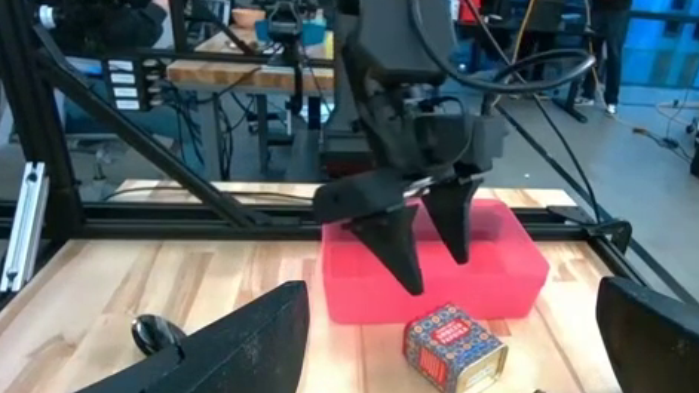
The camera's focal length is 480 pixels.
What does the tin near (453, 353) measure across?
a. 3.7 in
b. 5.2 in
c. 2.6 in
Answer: a
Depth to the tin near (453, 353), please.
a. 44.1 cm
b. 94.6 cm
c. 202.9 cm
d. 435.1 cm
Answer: a
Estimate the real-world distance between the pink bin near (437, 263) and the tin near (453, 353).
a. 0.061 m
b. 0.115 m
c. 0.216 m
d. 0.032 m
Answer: c
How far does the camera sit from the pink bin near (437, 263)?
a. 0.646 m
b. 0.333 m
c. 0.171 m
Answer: a
